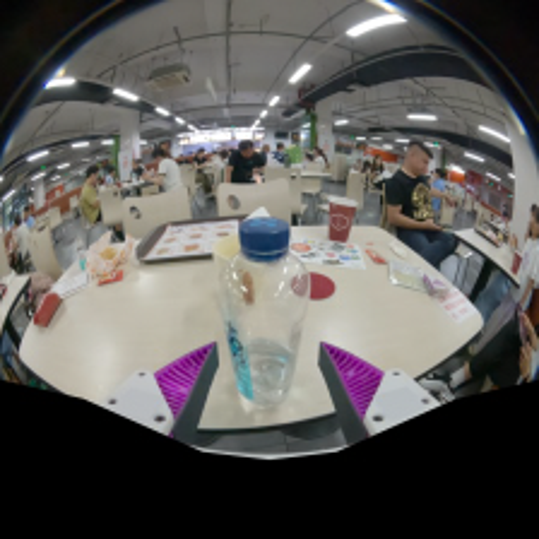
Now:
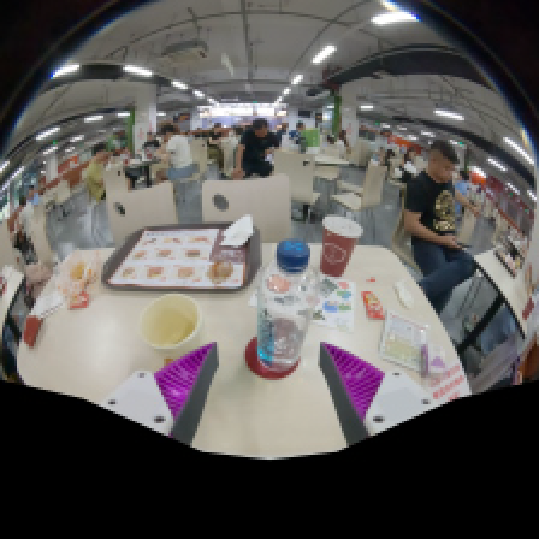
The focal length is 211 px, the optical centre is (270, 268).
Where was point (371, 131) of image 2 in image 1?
[347, 145]
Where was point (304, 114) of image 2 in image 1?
[281, 135]
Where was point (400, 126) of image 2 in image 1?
[375, 136]
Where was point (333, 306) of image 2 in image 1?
[346, 257]
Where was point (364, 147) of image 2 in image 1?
[342, 162]
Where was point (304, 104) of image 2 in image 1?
[280, 126]
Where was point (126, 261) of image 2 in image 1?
[158, 244]
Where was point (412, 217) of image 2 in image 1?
[394, 210]
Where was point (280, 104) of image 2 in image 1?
[257, 128]
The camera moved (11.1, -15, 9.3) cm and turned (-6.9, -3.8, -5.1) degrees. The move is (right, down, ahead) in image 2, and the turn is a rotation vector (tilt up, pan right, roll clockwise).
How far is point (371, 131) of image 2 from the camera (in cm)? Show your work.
Match in image 1: (347, 145)
Lens distortion: too large to triangulate
Depth by eye: about 525.1 cm
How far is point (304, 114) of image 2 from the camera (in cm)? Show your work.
Match in image 1: (281, 135)
Lens distortion: too large to triangulate
Depth by eye: about 564.8 cm
